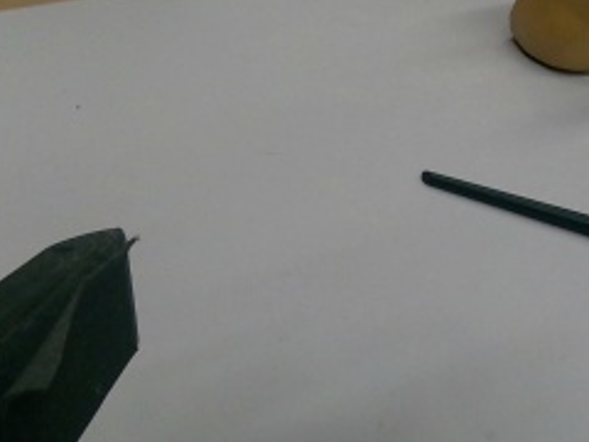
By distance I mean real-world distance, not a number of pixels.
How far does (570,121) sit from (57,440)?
0.880 ft

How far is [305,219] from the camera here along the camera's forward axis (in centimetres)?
21.6

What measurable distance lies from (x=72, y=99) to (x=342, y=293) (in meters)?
0.182

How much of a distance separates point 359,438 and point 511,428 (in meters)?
0.046

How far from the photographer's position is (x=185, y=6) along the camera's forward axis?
14.24 inches

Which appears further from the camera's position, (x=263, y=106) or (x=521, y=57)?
(x=521, y=57)

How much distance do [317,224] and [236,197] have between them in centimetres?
3.7

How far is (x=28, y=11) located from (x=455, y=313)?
332 millimetres

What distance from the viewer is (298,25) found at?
13.36 inches

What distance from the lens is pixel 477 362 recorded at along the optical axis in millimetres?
169

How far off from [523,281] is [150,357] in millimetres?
134

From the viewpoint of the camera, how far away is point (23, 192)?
0.230 metres

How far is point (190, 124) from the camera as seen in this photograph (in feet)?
0.868

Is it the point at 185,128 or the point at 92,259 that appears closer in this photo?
the point at 92,259

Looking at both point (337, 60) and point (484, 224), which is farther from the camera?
point (337, 60)

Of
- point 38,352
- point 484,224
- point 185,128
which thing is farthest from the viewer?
point 185,128

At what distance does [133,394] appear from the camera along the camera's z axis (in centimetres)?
16.5

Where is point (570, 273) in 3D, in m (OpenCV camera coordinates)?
(0.104, 0.020, 0.193)

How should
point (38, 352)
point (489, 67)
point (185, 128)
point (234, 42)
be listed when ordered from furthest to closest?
point (234, 42)
point (489, 67)
point (185, 128)
point (38, 352)

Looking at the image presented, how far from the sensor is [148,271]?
199 millimetres

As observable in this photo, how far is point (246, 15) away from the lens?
0.349m

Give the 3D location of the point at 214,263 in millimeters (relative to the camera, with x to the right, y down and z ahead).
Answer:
(-29, 16, 201)

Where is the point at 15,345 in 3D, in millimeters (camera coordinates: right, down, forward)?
(-32, 14, 63)
